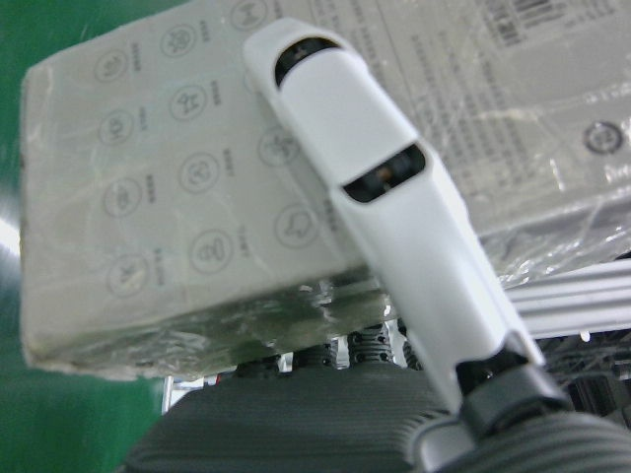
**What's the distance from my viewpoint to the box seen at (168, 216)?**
11.9 cm

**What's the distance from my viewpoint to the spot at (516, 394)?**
6.6 cm

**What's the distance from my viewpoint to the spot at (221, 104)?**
12.3 cm

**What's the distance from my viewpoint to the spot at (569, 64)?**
10.7 cm

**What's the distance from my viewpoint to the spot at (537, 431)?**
6.2 cm

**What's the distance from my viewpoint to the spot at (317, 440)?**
9.2 cm

